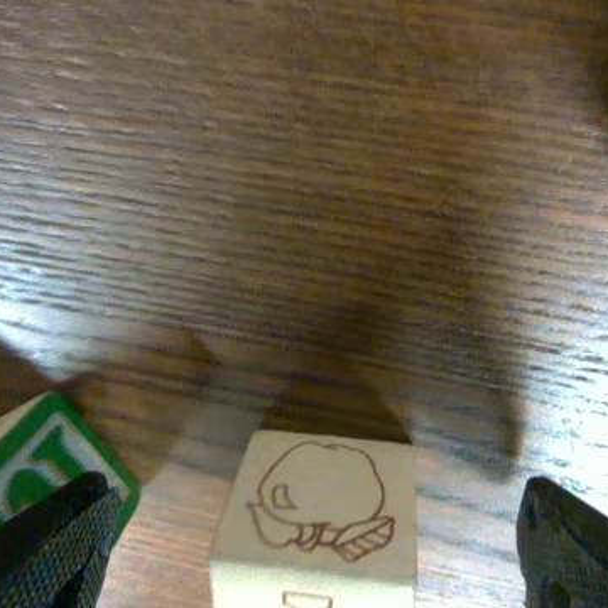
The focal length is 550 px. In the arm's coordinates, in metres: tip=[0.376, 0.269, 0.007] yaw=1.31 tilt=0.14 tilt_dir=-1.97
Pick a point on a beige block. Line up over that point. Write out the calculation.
Beige block: pixel (314, 534)
Going straight down, the gripper lands at: (311, 503)
Offset right in the image ≈ 0.003 m
Offset up in the image ≈ 0.006 m (measured in the arm's xy plane; from this camera angle, the point appears below the landing spot)
Image right, in the arm's axes = (cos(yaw), sin(yaw)) = (cos(1.31), sin(1.31)) = (0.258, 0.966)
Image up, in the arm's axes = (-sin(yaw), cos(yaw)) = (-0.966, 0.258)
Move = offset right * image right + offset up * image up = 0.003 * (0.258, 0.966) + 0.006 * (-0.966, 0.258) = (-0.005, 0.004) m
Goal = tip + move = (0.376, 0.269) + (-0.005, 0.004) = (0.371, 0.273) m
Distance to move = sqrt((-0.005)^2 + 0.004^2) = 0.006 m
Lined up to begin with (within 0.02 m)? 0.006 < 0.02, so yes
